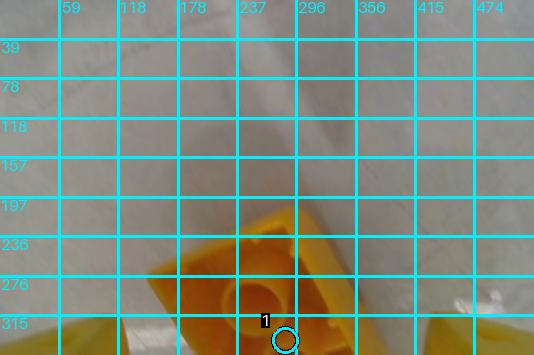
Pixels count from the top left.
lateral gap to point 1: Right: 0.2 cm.
